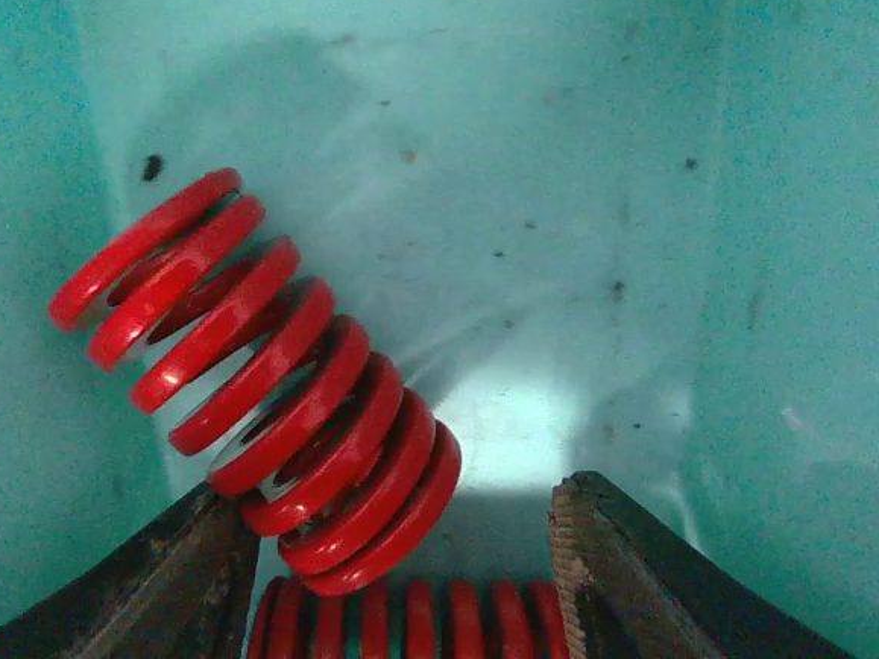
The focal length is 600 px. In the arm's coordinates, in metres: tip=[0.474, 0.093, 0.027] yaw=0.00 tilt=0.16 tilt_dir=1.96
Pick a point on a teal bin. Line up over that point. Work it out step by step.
Teal bin: pixel (573, 161)
Where the gripper would land: (398, 501)
Gap right in the picture ≈ 0.027 m
Gap up in the picture ≈ 0.053 m
Picture right, in the arm's axes = (cos(yaw), sin(yaw)) = (cos(0.00), sin(0.00)) = (1.000, 0.000)
Picture up, in the arm's axes = (-sin(yaw), cos(yaw)) = (0.000, 1.000)
Move = gap right × picture right + gap up × picture up = 0.027 × (1.000, 0.000) + 0.053 × (0.000, 1.000) = (0.027, 0.053) m
New position = tip + move = (0.474, 0.093) + (0.027, 0.053) = (0.501, 0.146) m
Length of the move = √(0.027² + 0.053²) = 0.059 m
Lined up before moving (within 0.02 m)? 0.059 ≥ 0.02, so no
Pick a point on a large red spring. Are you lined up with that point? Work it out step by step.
Large red spring: pixel (330, 401)
Where the gripper would land: (398, 501)
Gap right in the picture ≈ -0.007 m
Gap up in the picture ≈ 0.026 m
Picture right, in the arm's axes = (cos(yaw), sin(yaw)) = (cos(0.00), sin(0.00)) = (1.000, 0.000)
Picture up, in the arm's axes = (-sin(yaw), cos(yaw)) = (0.000, 1.000)
Move = gap right × picture right + gap up × picture up = -0.007 × (1.000, 0.000) + 0.026 × (0.000, 1.000) = (-0.007, 0.026) m
New position = tip + move = (0.474, 0.093) + (-0.007, 0.026) = (0.467, 0.119) m
Length of the move = √((-0.007)² + 0.026²) = 0.027 m
Lined up (within 0.02 m)? 0.027 ≥ 0.02, so no
